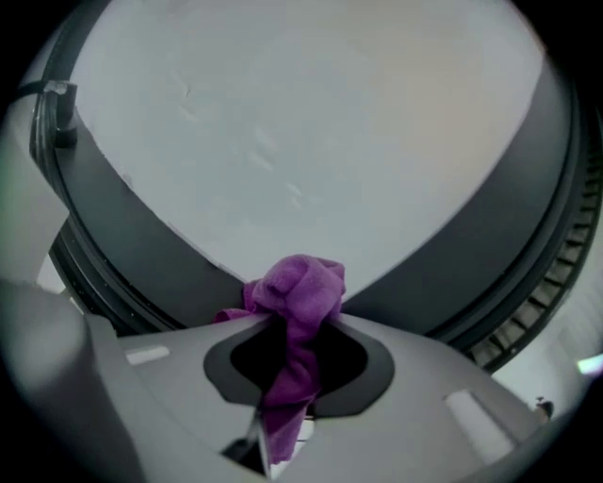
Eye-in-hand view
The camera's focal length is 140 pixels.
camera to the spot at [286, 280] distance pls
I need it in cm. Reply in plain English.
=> 9.0 centimeters.
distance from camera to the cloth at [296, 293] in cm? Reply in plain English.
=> The cloth at [296, 293] sits about 8.8 centimeters away.
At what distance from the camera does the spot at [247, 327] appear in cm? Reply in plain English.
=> The spot at [247, 327] sits about 6.8 centimeters away.
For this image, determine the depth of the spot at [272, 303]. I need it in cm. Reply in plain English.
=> About 9.1 centimeters.
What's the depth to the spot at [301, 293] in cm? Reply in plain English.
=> Somewhere near 8.7 centimeters.
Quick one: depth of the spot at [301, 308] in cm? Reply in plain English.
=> Somewhere near 8.5 centimeters.
